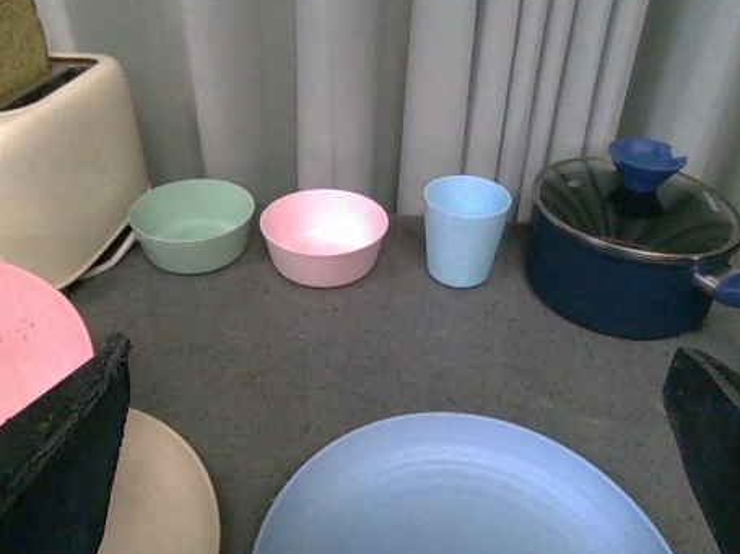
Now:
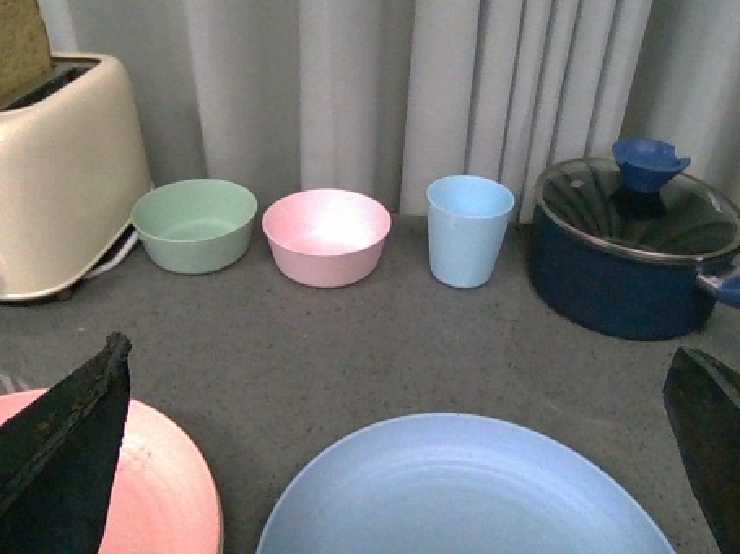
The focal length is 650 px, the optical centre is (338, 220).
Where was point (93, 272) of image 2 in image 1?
[90, 272]
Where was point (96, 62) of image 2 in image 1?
[93, 62]
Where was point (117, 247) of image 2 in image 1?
[115, 248]
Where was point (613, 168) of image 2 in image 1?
[610, 167]
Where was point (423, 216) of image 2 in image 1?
[420, 216]
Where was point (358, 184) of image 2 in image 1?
[356, 184]
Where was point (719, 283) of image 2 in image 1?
[716, 282]
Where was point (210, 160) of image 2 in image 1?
[208, 159]
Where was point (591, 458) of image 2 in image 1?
[588, 458]
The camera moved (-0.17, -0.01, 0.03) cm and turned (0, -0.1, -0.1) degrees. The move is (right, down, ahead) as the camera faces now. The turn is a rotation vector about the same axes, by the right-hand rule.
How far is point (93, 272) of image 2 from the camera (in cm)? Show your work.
In image 1: (90, 272)
Lens distortion: small
Corrected for the turn = (90, 272) rotated by (0, 0.1, 0.1) degrees = (91, 272)
Disparity in x = 91 - 93 = -2 px, too small to triangulate
Depth ≈ 58.9 cm
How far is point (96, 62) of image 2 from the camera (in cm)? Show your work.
In image 1: (93, 62)
Lens distortion: small
Corrected for the turn = (93, 62) rotated by (0, 0.1, 0.1) degrees = (95, 62)
Disparity in x = 95 - 96 = -1 px, too small to triangulate
Depth ≈ 62.6 cm
